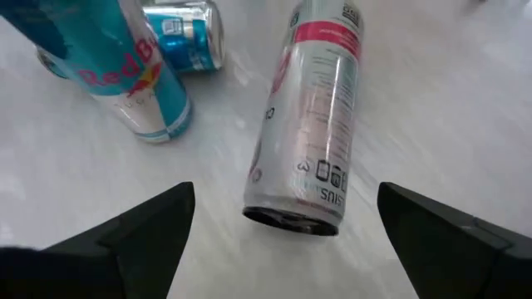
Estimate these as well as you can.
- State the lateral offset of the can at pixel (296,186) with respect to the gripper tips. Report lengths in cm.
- Should be 0.4cm right.
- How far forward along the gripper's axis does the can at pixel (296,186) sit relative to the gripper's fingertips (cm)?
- About 2.1cm along the axis.
